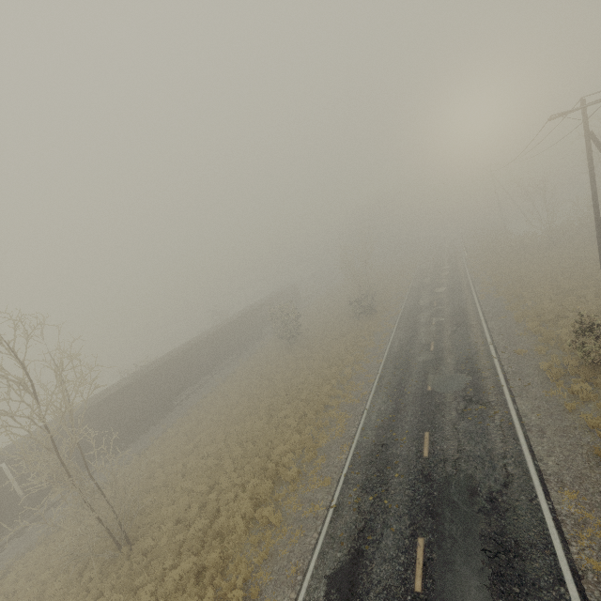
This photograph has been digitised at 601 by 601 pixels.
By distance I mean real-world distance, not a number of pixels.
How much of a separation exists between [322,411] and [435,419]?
24.2ft

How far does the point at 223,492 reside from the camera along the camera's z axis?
1593 centimetres

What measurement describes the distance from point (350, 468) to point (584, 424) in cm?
954

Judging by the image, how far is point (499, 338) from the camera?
20.3 m

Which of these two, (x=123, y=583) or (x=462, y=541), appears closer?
(x=462, y=541)

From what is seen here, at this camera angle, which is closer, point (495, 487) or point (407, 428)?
point (495, 487)

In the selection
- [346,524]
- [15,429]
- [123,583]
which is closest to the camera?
[346,524]

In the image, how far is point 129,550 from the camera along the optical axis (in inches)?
581

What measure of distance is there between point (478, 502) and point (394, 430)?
5.14 m

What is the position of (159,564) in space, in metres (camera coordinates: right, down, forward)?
(-6.12, 11.44, 13.01)

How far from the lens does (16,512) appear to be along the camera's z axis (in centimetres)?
1822

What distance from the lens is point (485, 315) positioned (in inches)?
957

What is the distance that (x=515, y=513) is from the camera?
375 inches

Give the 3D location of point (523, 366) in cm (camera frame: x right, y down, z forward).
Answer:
(1228, 365, 1655)

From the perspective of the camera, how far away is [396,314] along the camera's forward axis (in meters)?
33.2

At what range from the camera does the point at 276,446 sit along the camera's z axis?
18.0 m

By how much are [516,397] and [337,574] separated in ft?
36.6

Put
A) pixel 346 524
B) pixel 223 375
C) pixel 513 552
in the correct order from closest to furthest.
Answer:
pixel 513 552, pixel 346 524, pixel 223 375

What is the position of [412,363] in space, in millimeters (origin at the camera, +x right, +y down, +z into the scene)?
(7801, 4407, 20891)

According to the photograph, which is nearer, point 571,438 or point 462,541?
point 462,541

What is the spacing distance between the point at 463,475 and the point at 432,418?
3688 millimetres

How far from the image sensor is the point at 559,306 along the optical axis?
69.6ft
